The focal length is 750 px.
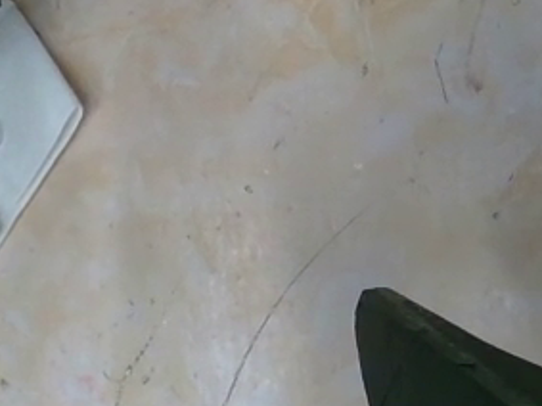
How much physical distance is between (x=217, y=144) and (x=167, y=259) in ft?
0.142

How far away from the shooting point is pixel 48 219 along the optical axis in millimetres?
279

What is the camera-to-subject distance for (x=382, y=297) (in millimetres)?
144

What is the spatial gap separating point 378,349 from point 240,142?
11.1 centimetres

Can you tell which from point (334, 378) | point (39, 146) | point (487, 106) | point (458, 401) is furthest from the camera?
point (39, 146)

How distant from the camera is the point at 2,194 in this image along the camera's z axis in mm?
286

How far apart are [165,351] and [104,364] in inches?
1.14

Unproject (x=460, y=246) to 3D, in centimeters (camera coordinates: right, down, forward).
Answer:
(5.0, 1.2, 20.9)

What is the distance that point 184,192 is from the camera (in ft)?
0.819

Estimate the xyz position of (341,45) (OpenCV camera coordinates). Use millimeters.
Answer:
(20, -46, 222)

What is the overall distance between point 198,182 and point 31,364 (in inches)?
4.20

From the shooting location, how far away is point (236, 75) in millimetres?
239

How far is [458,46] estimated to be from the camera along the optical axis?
0.681 ft

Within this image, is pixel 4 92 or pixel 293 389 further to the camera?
pixel 4 92

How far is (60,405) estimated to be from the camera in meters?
0.279

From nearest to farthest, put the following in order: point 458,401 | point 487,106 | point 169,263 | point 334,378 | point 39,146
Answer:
point 458,401, point 487,106, point 334,378, point 169,263, point 39,146

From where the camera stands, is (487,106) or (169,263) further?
(169,263)

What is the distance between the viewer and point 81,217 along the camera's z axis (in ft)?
0.888

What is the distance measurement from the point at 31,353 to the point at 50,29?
4.96 inches

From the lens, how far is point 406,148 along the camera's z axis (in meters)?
0.215

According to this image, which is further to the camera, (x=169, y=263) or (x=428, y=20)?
(x=169, y=263)

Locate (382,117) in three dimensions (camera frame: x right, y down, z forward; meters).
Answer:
(0.030, -0.024, 0.218)
